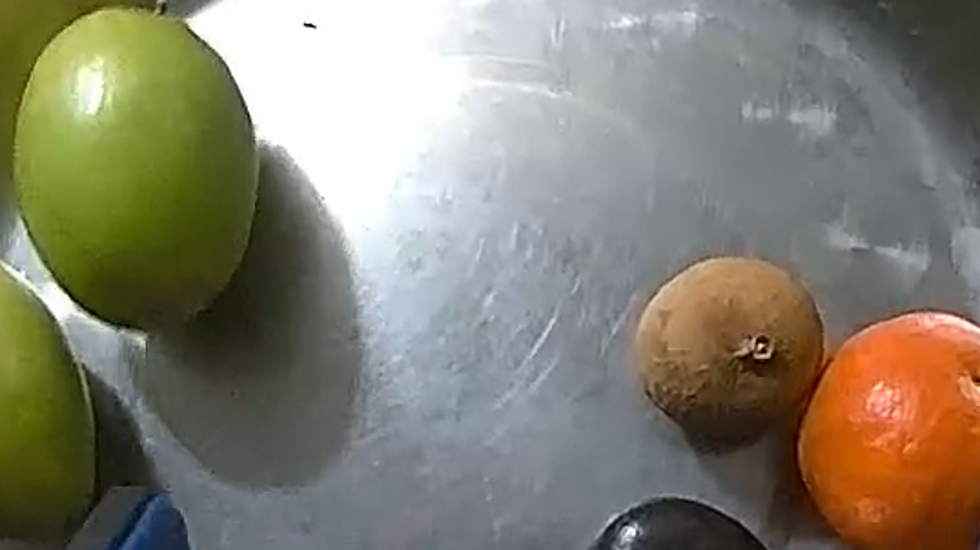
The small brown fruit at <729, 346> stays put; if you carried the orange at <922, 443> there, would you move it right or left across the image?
Left

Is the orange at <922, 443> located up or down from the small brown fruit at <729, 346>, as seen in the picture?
Down

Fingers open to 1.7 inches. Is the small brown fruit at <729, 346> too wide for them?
No

